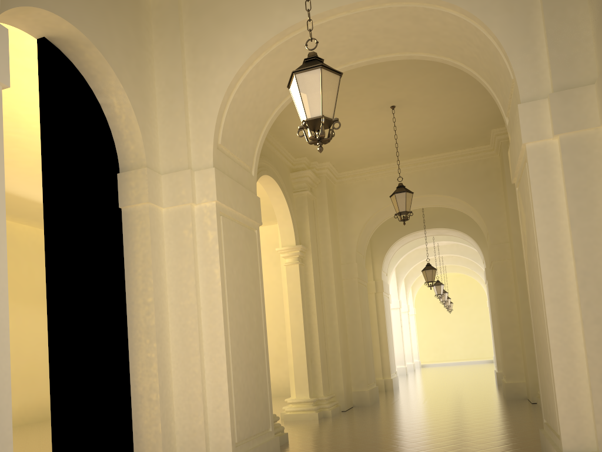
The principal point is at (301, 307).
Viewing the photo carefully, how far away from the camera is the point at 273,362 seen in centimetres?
1996

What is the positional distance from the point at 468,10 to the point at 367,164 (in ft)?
28.1

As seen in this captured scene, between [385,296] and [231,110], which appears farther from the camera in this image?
[385,296]

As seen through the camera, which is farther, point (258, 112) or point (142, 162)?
point (258, 112)

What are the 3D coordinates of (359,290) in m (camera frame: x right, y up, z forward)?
(1.66, 0.50, 14.63)

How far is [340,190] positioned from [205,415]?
1001 cm

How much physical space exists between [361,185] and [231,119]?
27.2 feet

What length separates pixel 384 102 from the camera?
34.9 ft

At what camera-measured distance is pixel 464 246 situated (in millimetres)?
26691

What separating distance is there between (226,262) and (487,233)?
375 inches

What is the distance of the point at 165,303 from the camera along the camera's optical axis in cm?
641

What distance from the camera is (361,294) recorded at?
1482cm

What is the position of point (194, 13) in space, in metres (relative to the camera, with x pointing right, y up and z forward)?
(-1.39, 3.84, 6.71)

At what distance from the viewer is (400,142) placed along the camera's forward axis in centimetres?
1281

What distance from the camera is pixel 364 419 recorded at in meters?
11.6

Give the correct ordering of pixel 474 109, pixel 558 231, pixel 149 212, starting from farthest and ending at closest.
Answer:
1. pixel 474 109
2. pixel 149 212
3. pixel 558 231

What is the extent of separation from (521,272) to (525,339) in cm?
159

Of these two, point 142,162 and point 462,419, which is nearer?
point 142,162

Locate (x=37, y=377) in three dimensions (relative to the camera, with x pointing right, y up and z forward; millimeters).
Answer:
(-8937, -2352, 17489)

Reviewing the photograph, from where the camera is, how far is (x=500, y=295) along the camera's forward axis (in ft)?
43.6

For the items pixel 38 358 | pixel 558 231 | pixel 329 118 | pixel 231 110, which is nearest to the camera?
pixel 329 118

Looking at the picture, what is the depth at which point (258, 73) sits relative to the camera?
22.2 ft

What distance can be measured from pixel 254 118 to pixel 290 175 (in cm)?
594
